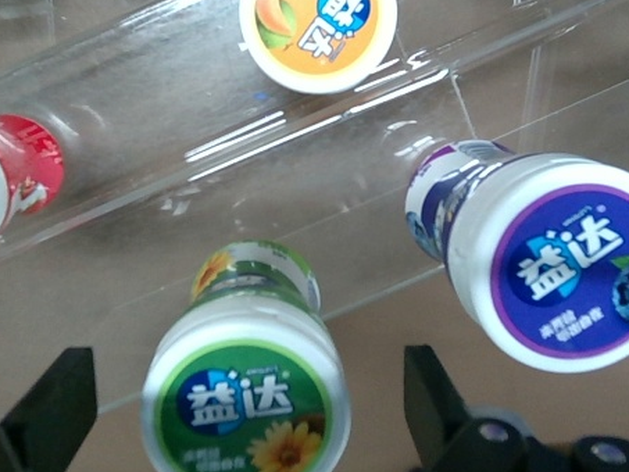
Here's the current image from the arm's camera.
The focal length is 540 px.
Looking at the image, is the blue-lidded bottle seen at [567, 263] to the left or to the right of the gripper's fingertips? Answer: right
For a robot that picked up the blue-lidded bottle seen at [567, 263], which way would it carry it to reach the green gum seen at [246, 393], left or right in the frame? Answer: left
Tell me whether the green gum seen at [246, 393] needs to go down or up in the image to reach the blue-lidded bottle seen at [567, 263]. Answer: up
